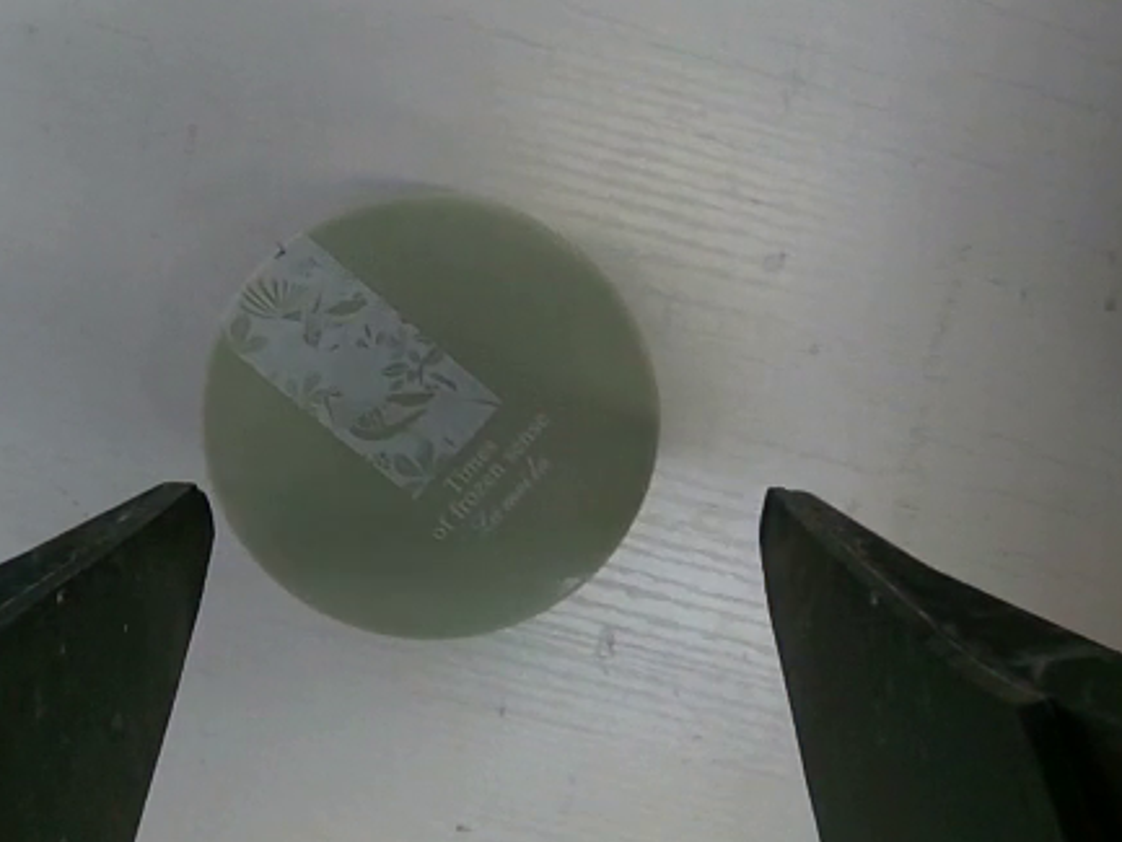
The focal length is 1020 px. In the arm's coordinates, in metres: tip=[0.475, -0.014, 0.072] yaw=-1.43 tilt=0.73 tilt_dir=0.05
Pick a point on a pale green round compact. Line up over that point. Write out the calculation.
Pale green round compact: pixel (428, 405)
Where the gripper would land: (476, 478)
Gap right in the image ≈ -0.008 m
Gap up in the image ≈ 0.012 m
Image right, in the arm's axes = (cos(yaw), sin(yaw)) = (cos(-1.43), sin(-1.43)) = (0.140, -0.990)
Image up, in the arm's axes = (-sin(yaw), cos(yaw)) = (0.990, 0.140)
Move = gap right × image right + gap up × image up = -0.008 × (0.140, -0.990) + 0.012 × (0.990, 0.140) = (0.011, 0.010) m
New position = tip + move = (0.475, -0.014) + (0.011, 0.010) = (0.486, -0.004) m
Length of the move = √(0.011² + 0.010²) = 0.015 m
Already lined up (within 0.02 m)? 0.015 < 0.02, so yes
